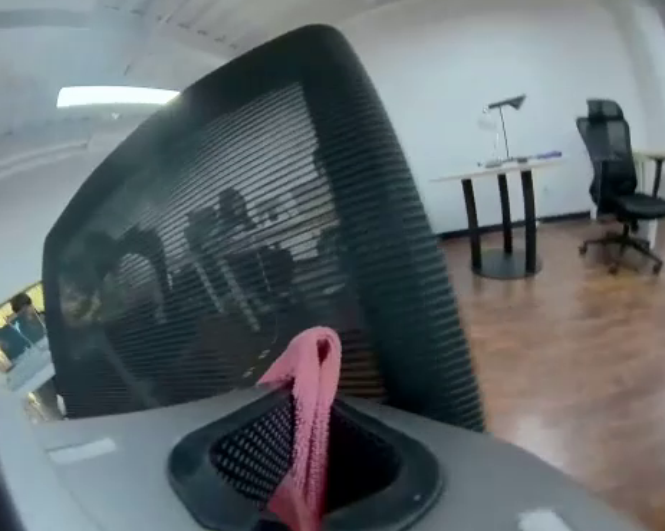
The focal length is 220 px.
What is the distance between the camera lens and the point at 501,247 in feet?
5.527

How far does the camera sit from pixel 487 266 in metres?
1.481

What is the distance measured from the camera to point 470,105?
1630mm

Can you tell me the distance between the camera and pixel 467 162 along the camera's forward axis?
1.875 metres

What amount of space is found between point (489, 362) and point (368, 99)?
3.592 ft

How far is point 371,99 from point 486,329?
4.061ft

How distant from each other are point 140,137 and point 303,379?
0.258m

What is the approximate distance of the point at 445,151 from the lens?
1.903 metres

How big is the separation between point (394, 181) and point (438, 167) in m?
2.358

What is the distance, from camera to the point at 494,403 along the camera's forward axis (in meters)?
0.625

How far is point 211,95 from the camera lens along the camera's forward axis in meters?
0.134

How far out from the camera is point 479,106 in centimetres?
160.6

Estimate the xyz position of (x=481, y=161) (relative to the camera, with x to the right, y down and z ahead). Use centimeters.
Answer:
(146.8, -102.6, 182.1)

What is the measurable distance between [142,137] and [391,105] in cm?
238.5

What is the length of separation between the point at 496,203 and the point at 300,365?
8.633 ft

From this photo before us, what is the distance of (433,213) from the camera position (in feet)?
7.251

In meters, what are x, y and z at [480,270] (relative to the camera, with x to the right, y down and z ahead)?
(1.099, 0.026, 1.459)

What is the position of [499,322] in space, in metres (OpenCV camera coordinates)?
(0.889, 0.287, 0.984)
